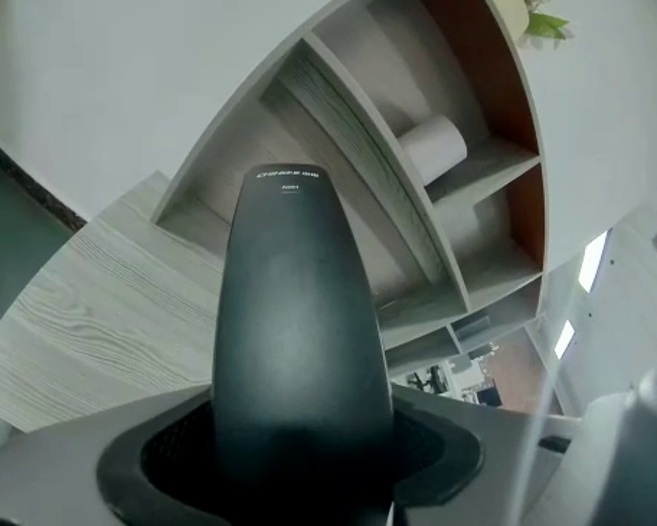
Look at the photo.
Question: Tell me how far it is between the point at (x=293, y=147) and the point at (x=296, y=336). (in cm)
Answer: 37.4 cm.

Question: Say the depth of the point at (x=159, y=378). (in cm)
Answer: 18.6 cm.

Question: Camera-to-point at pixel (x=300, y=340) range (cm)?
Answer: 7.6 cm.

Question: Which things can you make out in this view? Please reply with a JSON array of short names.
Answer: ["dark tapered object", "shelving unit", "white cylinder", "wood-grain surface", "green leaves", "ceiling lights", "wall"]

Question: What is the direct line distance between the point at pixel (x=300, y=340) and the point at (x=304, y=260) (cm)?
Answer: 3.8 cm.

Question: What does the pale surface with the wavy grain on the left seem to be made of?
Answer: It seems to be made of wood or a wood-look laminate.

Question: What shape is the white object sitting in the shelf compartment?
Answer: A cylinder

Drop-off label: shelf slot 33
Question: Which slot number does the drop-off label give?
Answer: Slot 33

